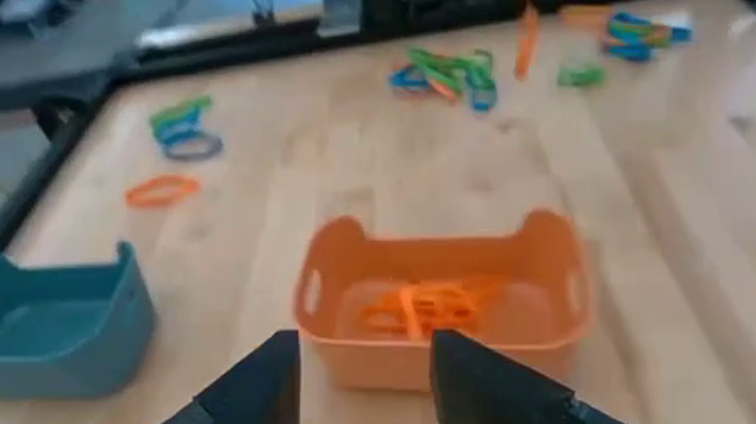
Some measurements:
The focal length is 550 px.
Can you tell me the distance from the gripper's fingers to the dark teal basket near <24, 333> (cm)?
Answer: 39.2 centimeters
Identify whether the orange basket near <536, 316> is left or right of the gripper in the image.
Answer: right
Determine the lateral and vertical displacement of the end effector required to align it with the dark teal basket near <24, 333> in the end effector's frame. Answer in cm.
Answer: left: 23.6 centimeters, down: 13.6 centimeters
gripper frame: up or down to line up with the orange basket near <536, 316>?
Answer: down
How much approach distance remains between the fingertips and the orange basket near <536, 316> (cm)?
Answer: 20.6 centimeters
